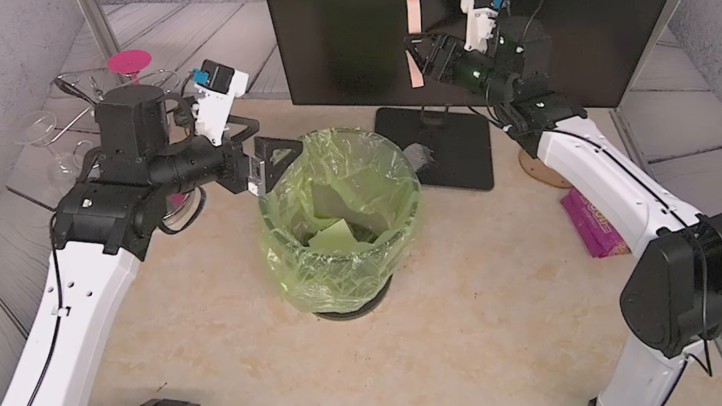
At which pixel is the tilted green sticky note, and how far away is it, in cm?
(337, 237), 90.9 cm
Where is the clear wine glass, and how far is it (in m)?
(37, 128), 0.803 m
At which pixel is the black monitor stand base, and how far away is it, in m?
(458, 143), 1.122 m
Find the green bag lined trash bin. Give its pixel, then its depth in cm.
(336, 219), 91.7 cm
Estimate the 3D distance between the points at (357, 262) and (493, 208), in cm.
46.8
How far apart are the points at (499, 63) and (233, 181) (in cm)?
36.5
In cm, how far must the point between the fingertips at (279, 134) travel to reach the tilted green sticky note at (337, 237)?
30.6
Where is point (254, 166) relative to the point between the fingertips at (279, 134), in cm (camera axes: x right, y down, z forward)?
-1.7, 3.6, -8.9
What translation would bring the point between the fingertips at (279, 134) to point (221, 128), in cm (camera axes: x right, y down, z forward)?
-5.3, -0.7, -9.2
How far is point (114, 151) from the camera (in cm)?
49.9
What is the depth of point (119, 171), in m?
0.51
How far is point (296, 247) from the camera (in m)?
0.68
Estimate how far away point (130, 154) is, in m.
0.50
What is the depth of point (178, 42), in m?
1.16
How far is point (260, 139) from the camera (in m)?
0.58
